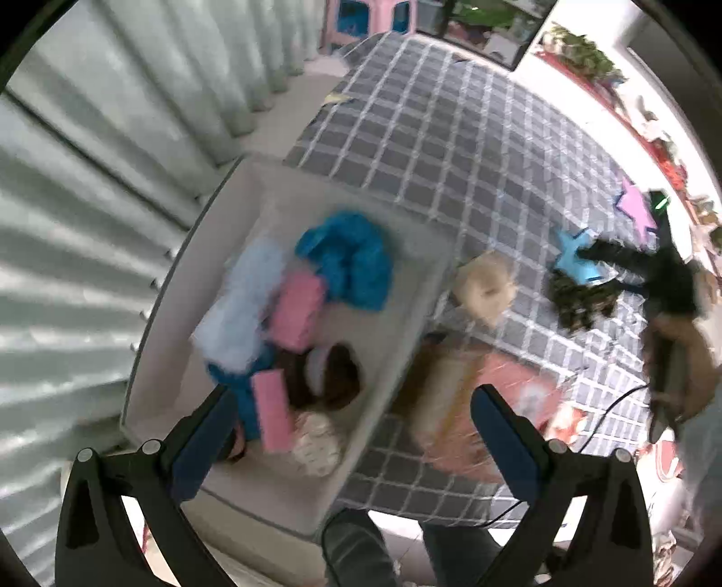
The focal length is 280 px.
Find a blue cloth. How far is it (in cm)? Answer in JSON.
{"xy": [347, 247], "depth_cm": 24.4}
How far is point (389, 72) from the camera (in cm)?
33.1
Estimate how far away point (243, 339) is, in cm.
22.6
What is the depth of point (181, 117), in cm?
52.0
